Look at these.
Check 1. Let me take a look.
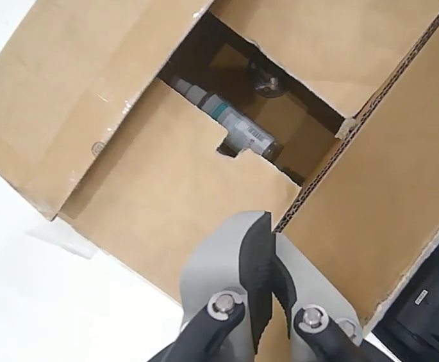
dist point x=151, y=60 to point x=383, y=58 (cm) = 16.4
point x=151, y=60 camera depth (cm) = 23.2
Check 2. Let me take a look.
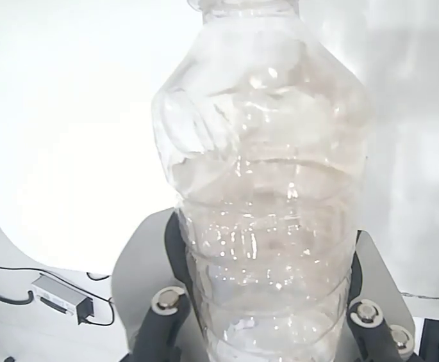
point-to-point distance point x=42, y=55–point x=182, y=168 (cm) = 17.7
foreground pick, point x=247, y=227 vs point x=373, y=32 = point x=247, y=227
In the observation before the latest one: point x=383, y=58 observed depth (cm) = 22.1
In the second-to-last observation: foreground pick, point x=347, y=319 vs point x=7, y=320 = point x=347, y=319
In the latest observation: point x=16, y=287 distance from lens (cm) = 163.6
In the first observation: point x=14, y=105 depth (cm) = 24.6
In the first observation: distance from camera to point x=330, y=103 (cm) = 23.6
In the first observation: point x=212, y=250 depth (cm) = 10.3
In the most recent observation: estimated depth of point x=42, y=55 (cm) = 21.7
